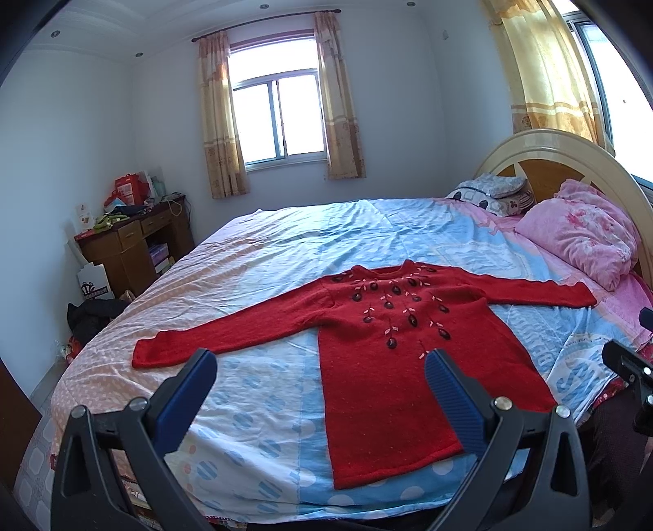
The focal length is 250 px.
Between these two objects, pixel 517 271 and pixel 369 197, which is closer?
pixel 517 271

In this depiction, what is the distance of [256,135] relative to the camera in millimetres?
2087

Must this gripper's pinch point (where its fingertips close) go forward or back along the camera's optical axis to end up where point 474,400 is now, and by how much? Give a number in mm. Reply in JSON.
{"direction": "back", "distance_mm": 64}

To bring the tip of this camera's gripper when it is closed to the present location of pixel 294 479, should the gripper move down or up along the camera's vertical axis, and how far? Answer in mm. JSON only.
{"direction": "down", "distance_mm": 191}

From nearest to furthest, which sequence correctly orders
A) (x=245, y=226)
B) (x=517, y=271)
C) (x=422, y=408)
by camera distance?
(x=422, y=408) → (x=517, y=271) → (x=245, y=226)

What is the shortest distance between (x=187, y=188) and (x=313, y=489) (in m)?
2.672

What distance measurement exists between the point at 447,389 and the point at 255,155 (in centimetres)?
252.5

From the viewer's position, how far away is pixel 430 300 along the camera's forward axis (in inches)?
17.91

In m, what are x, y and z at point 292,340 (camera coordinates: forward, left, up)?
(0.426, 0.045, -0.107)

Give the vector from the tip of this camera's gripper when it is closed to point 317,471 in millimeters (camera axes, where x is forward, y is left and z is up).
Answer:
(95, 1, -187)

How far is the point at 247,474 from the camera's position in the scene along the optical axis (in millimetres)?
213

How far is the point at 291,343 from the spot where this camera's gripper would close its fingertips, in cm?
30.3

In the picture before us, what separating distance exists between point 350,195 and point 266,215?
108.6cm

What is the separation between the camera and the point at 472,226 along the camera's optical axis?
2.941 feet

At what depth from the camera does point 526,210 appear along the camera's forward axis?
1.013 meters

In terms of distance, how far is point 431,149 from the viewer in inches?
79.03

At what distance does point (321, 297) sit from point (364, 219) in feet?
2.358

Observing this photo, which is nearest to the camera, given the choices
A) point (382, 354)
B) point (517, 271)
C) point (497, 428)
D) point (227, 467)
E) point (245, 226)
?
point (497, 428)

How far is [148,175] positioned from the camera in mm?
1897

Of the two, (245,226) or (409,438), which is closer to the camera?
(409,438)

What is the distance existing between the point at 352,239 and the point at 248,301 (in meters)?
0.472

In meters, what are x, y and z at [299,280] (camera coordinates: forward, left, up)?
(0.629, 0.048, -0.004)

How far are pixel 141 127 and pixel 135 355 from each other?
112.47 inches

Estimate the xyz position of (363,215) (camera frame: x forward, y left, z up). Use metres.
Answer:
(1.186, -0.223, 0.307)

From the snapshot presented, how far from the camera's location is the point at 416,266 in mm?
607

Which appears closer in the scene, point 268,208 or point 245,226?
point 245,226

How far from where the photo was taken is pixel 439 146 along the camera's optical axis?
1.985m
